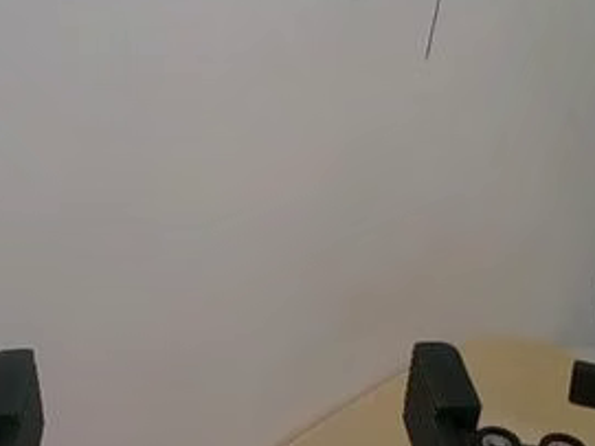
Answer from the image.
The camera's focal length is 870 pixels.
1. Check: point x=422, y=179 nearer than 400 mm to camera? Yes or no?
no
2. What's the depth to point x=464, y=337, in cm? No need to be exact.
Looks like 69 cm.
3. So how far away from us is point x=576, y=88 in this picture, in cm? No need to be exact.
Estimated at 71 cm.
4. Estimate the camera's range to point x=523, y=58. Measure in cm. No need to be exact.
It's about 63 cm away.
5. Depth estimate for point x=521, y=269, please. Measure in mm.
I'd estimate 733 mm.
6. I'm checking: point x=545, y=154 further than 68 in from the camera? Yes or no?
no
